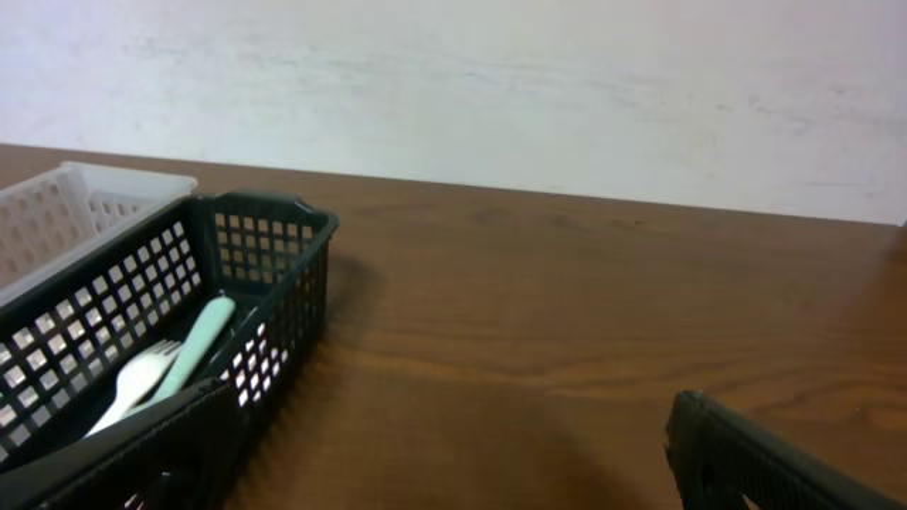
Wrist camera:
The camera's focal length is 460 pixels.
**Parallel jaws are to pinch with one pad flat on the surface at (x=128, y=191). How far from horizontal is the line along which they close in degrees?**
9

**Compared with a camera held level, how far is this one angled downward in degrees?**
32

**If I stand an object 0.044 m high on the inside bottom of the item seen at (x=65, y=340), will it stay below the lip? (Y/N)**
Y

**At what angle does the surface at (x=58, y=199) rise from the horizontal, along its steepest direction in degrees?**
82

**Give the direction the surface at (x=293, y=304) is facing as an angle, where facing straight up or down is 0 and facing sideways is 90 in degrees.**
80

